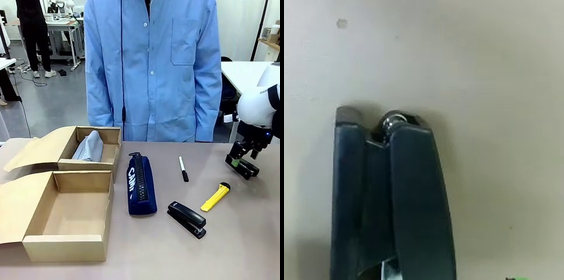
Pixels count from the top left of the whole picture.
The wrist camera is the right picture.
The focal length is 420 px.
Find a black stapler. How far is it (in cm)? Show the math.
Location: (391, 246)
Edge pixels: (331, 251), (454, 251)
Apparent span = 454 - 331 = 123 px
Actual span ≈ 4.4 cm
Depth = focal length · actual span / apparent span = 420 · 4.4 / 123 = 15.0 cm
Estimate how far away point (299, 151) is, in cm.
16.6
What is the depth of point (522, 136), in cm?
16.0
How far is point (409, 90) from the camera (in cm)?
15.6
